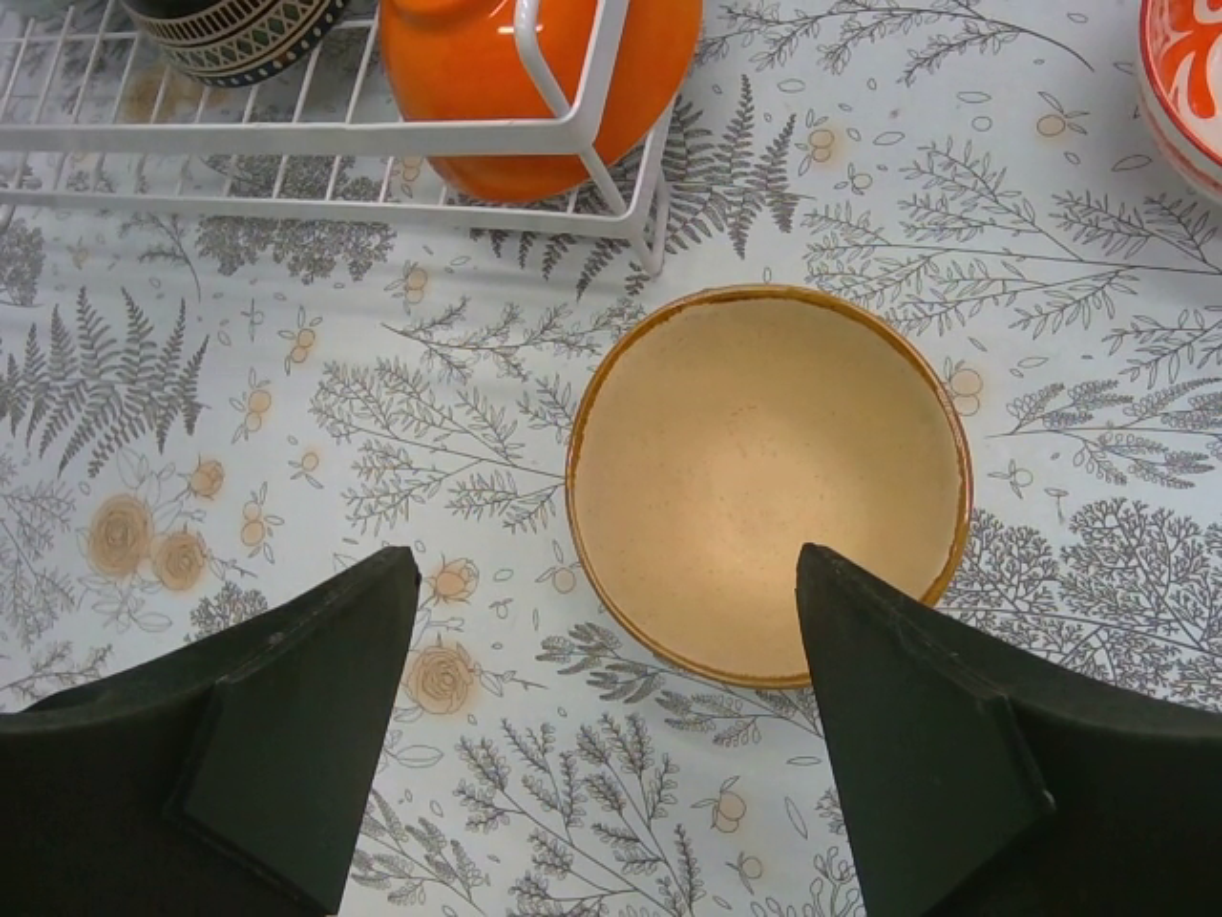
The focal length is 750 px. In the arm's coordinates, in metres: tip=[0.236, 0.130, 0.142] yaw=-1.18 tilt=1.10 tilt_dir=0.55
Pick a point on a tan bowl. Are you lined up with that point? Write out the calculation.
Tan bowl: at (760, 421)
Spot straight below the gripper: (691, 584)
Error right in the picture ≈ 0.021 m
Error up in the picture ≈ 0.051 m
Picture right, in the arm's axes = (cos(yaw), sin(yaw)) = (cos(-1.18), sin(-1.18)) = (0.381, -0.925)
Picture up, in the arm's axes = (-sin(yaw), cos(yaw)) = (0.925, 0.381)
Move = error right · picture right + error up · picture up = 0.021 · (0.381, -0.925) + 0.051 · (0.925, 0.381) = (0.055, 0.000) m
New position = tip + move = (0.236, 0.130) + (0.055, 0.000) = (0.291, 0.130) m
Length of the move = √(0.055² + 0.000²) = 0.055 m
Lined up (within 0.02 m)? 0.055 ≥ 0.02, so no
